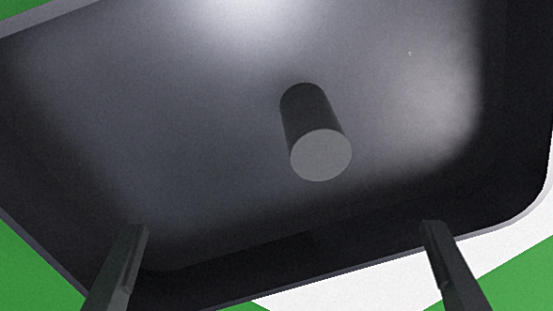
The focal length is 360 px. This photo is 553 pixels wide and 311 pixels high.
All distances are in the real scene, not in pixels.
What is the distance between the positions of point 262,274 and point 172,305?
0.064 meters

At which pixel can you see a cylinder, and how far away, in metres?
(313, 133), 0.149 metres

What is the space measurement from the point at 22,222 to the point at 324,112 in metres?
0.161

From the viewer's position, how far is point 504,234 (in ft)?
0.913

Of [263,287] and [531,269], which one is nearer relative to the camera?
[263,287]

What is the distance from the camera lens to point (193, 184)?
0.734 ft

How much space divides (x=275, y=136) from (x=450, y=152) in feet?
0.374

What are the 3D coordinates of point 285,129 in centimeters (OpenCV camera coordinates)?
(0.4, -1.3, 17.2)

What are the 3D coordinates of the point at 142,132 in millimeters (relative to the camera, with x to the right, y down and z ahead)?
(-75, -13, 201)

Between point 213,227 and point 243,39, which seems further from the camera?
point 213,227

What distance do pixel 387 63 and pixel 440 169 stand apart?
0.287 feet

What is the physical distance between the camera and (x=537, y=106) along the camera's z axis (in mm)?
180

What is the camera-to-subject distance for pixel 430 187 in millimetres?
241

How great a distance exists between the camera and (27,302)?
27.8 cm

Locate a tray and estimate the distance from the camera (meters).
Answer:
(212, 138), 0.207 meters

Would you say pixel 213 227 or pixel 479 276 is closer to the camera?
pixel 213 227

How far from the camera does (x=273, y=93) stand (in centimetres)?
19.5

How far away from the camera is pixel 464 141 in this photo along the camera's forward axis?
0.730 feet

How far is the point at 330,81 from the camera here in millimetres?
194
